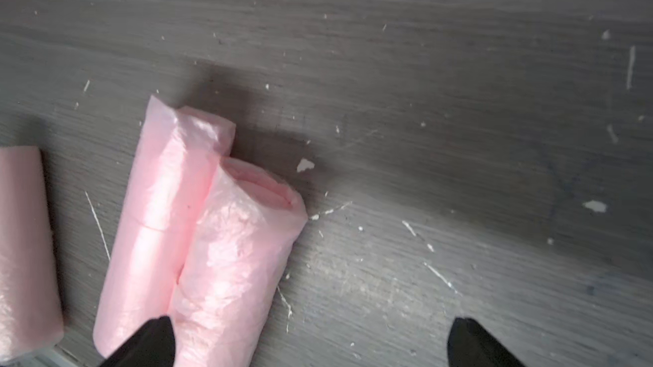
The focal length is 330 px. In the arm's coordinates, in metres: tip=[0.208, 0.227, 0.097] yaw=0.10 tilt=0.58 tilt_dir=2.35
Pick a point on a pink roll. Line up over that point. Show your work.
Pink roll: pixel (14, 316)
Going straight down, the gripper lands at: (381, 244)
Error right in the picture ≈ -0.255 m
Error up in the picture ≈ -0.069 m
Picture right, in the arm's axes = (cos(yaw), sin(yaw)) = (cos(0.10), sin(0.10)) = (0.995, 0.100)
Picture up, in the arm's axes = (-sin(yaw), cos(yaw)) = (-0.100, 0.995)
Move = error right × picture right + error up × picture up = -0.255 × (0.995, 0.100) + (-0.069) × (-0.100, 0.995) = (-0.247, -0.094) m
Target = tip + move = (0.208, 0.227) + (-0.247, -0.094) = (-0.039, 0.133) m
Distance to move = √((-0.247)² + (-0.094)²) = 0.264 m
Lined up already (within 0.02 m)? 0.264 ≥ 0.02, so no
